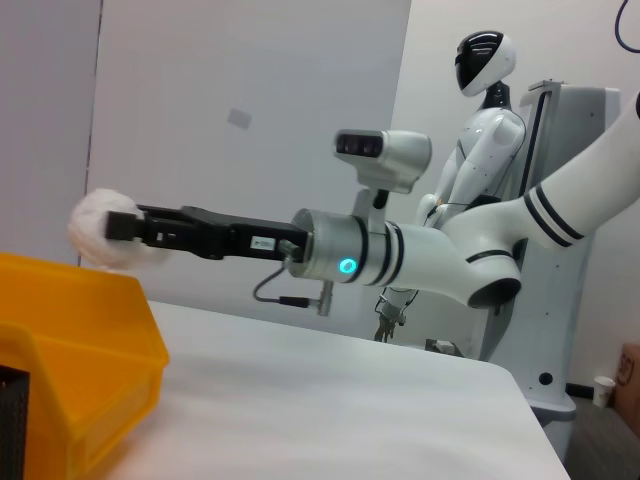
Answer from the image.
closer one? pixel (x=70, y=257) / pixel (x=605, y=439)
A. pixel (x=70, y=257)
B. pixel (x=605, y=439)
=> A
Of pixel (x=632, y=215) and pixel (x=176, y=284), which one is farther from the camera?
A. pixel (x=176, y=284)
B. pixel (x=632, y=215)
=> B
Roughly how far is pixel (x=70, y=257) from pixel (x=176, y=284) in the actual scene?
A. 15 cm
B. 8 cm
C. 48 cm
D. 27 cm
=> A
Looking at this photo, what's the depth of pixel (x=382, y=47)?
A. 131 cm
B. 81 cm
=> B
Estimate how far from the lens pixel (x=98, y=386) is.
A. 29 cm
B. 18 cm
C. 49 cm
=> C
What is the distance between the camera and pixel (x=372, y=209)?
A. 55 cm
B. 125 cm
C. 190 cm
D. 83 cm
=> A
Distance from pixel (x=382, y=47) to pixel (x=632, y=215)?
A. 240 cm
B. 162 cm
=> A
